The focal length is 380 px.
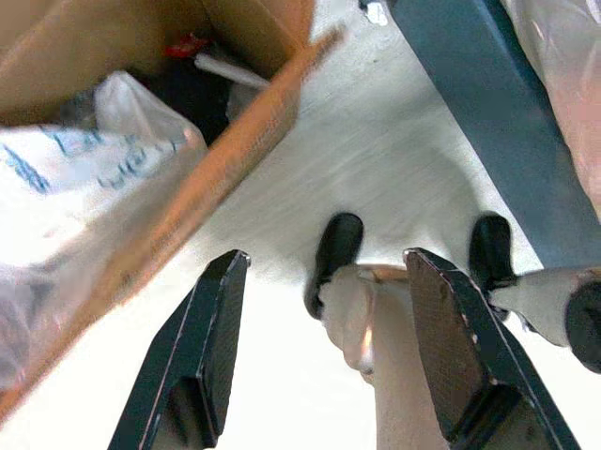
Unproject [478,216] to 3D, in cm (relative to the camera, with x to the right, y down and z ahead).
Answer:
(30.7, -1.3, 66.8)

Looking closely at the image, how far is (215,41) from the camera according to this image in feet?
1.861

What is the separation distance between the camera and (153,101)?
0.425m

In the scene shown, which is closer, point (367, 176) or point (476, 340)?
point (476, 340)

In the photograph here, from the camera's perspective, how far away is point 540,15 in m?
0.413

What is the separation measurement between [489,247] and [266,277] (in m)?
0.382

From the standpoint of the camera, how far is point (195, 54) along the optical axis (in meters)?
0.541

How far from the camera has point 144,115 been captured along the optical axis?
1.360ft

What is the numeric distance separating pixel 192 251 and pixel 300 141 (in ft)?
0.873

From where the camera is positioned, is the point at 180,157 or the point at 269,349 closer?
the point at 180,157

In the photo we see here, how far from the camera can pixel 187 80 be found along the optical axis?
1.751ft

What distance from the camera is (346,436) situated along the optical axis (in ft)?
2.212

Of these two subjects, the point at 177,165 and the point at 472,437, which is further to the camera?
the point at 177,165

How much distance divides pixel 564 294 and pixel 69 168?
482 mm

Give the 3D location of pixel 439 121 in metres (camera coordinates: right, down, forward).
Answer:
(0.238, -0.178, 0.664)

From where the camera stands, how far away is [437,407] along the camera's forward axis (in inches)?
3.49

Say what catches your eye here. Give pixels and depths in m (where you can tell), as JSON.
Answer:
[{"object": "plastic bag", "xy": [85, 197], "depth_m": 0.335}, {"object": "open cardboard box", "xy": [236, 141]}]

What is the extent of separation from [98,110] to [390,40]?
487mm
